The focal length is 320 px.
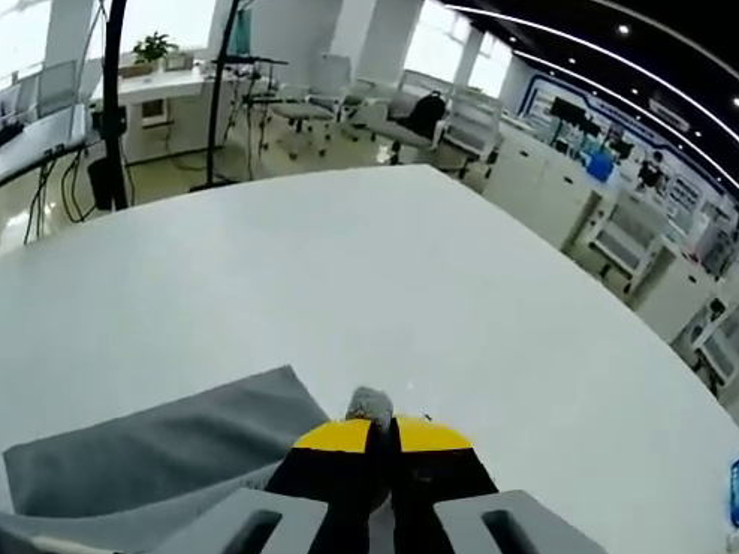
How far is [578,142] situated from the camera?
4274 mm

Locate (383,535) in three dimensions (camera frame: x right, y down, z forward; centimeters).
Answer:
(1.0, 19.3, 17.8)

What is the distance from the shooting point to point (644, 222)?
1549mm

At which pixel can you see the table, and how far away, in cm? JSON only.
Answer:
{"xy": [373, 271], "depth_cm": 42.4}

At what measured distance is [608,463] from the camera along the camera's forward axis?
249 millimetres

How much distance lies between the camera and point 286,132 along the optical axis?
3.014 meters

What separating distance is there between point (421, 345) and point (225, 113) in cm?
210.9

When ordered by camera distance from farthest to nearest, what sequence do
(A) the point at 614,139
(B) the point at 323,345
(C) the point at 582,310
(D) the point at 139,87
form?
(A) the point at 614,139 → (D) the point at 139,87 → (C) the point at 582,310 → (B) the point at 323,345

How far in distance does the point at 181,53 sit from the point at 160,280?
106.92 inches

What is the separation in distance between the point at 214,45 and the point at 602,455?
4.754 metres

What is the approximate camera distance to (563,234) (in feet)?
6.591

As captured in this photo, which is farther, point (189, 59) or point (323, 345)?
point (189, 59)

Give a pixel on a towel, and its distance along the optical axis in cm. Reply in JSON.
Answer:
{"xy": [163, 443], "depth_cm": 18.7}

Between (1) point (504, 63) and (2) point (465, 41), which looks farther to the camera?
(1) point (504, 63)

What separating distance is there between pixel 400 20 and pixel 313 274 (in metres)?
4.343

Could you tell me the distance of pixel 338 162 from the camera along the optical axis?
2607 mm

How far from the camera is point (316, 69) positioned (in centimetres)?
272.6

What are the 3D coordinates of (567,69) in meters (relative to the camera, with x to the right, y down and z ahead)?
(4.121, -4.339, 4.561)

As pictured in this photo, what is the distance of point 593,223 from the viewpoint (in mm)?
1986
